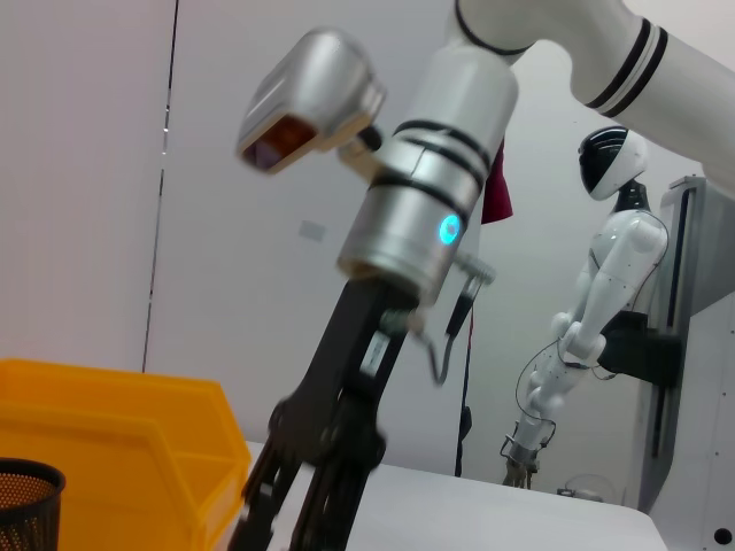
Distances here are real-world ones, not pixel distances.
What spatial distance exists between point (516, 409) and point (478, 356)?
22.2 cm

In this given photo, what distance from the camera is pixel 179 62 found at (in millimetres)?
880

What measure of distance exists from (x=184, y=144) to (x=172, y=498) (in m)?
0.540

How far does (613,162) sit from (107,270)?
1.642m

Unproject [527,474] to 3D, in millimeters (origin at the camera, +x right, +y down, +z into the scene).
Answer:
(489, 572, 2050)

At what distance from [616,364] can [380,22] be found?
4.794 ft

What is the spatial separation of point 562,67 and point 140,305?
2024 mm

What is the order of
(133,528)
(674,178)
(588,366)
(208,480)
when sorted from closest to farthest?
(133,528)
(208,480)
(588,366)
(674,178)

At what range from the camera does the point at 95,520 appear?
457mm

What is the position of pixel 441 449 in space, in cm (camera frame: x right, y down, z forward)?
(9.7, 20.3, 83.3)

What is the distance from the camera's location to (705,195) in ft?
6.298

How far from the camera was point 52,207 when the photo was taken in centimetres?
67.7

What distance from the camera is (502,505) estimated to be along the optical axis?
2.305 feet

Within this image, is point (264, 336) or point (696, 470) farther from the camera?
point (696, 470)

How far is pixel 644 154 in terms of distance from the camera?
6.646 ft

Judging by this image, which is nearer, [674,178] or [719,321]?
[719,321]

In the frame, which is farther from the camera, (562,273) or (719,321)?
(562,273)

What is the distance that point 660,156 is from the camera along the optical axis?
233.4cm

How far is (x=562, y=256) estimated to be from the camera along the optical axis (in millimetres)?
2433

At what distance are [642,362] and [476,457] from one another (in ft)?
2.422

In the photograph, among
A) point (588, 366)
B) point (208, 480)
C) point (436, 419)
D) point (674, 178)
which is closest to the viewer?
point (208, 480)

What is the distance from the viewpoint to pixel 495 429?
8.059ft

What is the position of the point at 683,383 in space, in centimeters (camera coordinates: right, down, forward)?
(87.5, 28.5, 190.8)
